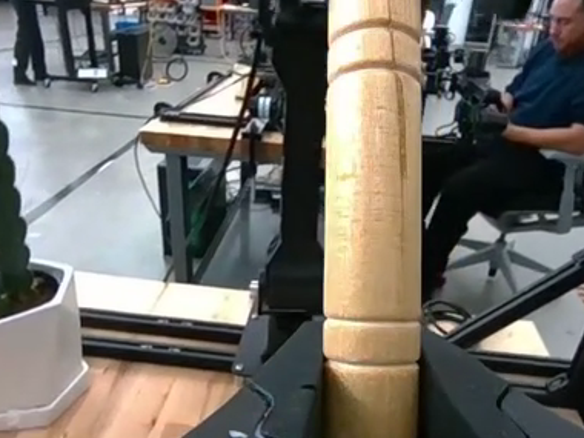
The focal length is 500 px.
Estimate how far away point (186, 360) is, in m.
0.62
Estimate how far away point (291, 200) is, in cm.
51.9
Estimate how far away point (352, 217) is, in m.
0.09
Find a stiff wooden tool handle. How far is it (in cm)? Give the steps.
Location: (371, 331)
Endpoints: (326, 229), (420, 229)
Apparent span = 420 − 326 = 94 px
True span ≈ 1.8 cm
Distance = focal length × true span ÷ apparent span = 500 × 1.8 ÷ 94 = 9.6 cm
